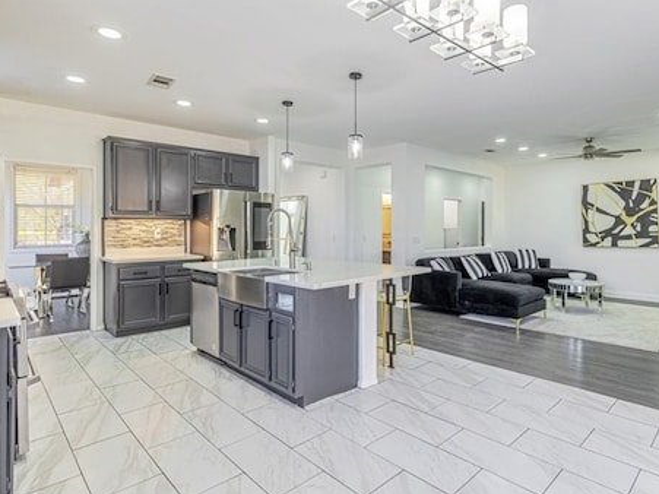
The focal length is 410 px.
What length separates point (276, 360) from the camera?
124 inches

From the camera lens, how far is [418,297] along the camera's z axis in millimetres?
6385

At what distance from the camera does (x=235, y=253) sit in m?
5.61

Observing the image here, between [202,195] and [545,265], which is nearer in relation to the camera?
[202,195]

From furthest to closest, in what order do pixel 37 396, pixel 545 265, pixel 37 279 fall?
pixel 545 265
pixel 37 279
pixel 37 396

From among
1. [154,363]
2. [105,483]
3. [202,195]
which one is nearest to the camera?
[105,483]

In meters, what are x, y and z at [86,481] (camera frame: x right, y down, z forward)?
(-1.22, 1.19, 2.29)

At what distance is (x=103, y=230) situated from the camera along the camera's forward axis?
5.40 metres

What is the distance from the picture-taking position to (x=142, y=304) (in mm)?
5143

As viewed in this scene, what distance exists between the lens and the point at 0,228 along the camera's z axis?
489 centimetres

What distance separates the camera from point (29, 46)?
128 inches

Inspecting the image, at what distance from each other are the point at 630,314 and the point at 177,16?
6720 mm

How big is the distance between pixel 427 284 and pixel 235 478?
4484 mm

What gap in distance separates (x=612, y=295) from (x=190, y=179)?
7.58 meters

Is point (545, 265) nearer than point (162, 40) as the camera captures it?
No

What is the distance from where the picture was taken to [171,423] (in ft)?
9.44

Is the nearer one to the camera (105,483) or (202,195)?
(105,483)

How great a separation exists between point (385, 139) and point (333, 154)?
1.16 metres

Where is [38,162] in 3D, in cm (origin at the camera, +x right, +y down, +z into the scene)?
(-328, -98, 498)

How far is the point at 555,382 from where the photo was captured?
10.9 ft

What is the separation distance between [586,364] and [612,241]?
4.66m

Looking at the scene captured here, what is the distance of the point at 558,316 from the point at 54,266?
23.8 feet

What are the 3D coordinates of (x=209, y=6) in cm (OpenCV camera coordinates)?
(-74, -151, 256)
